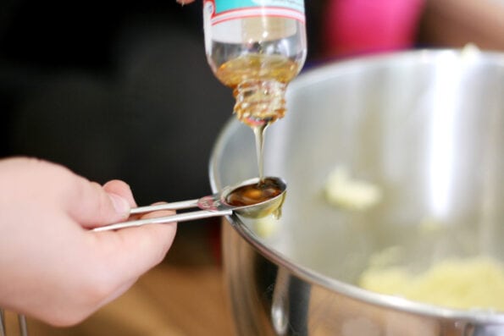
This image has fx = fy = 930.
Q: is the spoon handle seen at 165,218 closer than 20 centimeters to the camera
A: No.
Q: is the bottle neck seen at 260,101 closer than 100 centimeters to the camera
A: Yes.
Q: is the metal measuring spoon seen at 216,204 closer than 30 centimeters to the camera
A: No.
